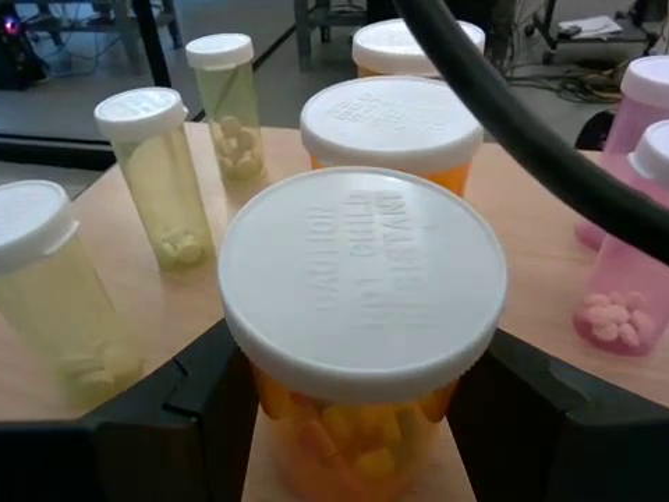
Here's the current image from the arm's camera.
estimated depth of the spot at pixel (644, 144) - 105 mm
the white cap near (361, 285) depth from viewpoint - 66 mm
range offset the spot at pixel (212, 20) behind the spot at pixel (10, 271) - 3705 mm
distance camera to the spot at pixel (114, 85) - 2866 mm
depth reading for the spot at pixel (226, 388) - 72 mm
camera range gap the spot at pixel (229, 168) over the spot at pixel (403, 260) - 140 mm
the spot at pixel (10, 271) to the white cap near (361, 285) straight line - 73 mm
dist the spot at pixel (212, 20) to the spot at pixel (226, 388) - 4341 mm
